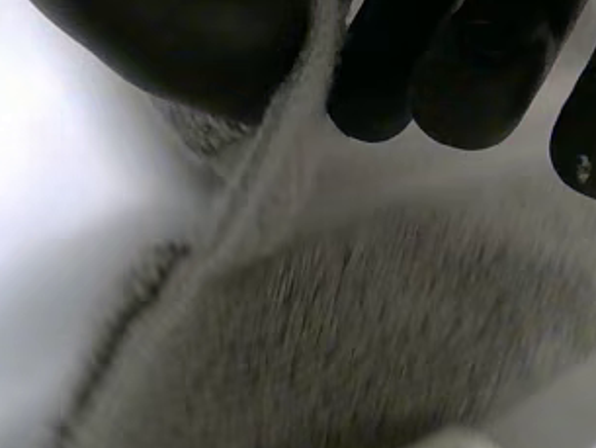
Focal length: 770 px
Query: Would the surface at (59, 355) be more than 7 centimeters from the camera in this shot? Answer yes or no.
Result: yes
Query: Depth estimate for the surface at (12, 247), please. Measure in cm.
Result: 15.8 centimeters
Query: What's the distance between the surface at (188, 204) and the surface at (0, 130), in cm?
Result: 4.3 centimeters
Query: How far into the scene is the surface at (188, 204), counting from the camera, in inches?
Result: 6.9 inches
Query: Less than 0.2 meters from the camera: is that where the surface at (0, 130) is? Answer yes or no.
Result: yes
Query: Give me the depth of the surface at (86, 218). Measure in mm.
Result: 166 millimeters
